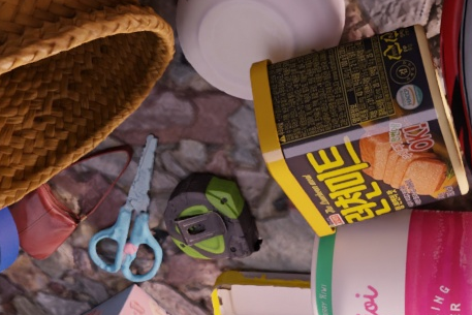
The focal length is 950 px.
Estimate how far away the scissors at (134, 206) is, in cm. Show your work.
Opposite edges: (156, 139), (90, 259)
Physical span across the view: about 10.2 cm
Span in the image = sqrt((156 - 90)^2 + (259 - 139)^2) = 137 px
Depth = focal length * physical span / span in the image = 950 * 10.2 / 137 = 70.7 cm
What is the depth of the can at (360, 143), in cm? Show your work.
Opposite edges: (263, 158), (447, 104)
Physical span across the view: about 11.5 cm
Span in the image = sqrt((447 - 263)^2 + (158 - 104)^2) = 192 px
Depth = focal length * physical span / span in the image = 950 * 11.5 / 192 = 56.9 cm
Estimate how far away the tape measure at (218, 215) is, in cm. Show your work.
Opposite edges: (163, 219), (255, 220)
Physical span across the view: about 6.6 cm
Span in the image = sqrt((255 - 163)^2 + (220 - 219)^2) = 92 px
Depth = focal length * physical span / span in the image = 950 * 6.6 / 92 = 68.2 cm
